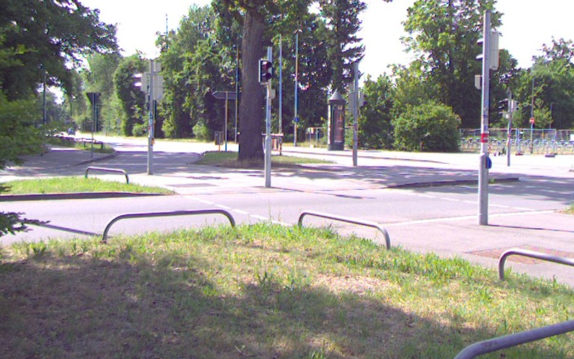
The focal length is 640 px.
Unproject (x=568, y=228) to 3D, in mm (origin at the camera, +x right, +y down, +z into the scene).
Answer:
(4321, 704, 10121)

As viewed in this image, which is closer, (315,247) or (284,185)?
(315,247)

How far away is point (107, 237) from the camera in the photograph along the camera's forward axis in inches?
299

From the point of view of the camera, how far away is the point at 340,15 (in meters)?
68.4

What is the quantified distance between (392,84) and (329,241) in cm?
5210

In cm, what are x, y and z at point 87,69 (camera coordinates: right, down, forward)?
(-1102, -584, 3441)

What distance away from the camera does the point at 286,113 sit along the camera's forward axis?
252ft

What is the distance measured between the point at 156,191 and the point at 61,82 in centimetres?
5814

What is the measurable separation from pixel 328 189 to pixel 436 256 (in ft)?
26.4

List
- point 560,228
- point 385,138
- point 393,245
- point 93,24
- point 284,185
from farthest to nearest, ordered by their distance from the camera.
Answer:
point 385,138 > point 93,24 > point 284,185 > point 560,228 > point 393,245

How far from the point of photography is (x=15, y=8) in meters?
28.1

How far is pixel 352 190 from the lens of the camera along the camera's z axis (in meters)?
15.4

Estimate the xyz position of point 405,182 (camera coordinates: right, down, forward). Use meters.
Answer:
(3.30, 0.06, 18.03)

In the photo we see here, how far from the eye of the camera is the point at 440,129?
55.4m

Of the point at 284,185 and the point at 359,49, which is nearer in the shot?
the point at 284,185

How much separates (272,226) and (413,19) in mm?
75057

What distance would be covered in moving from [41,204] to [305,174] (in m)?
9.33

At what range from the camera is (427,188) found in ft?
53.6

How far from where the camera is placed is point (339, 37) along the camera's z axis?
69.1 meters

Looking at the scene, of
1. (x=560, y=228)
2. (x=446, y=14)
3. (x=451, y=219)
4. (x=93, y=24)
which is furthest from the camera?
(x=446, y=14)

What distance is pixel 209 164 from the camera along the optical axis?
22.8m

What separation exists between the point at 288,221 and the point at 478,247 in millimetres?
2848
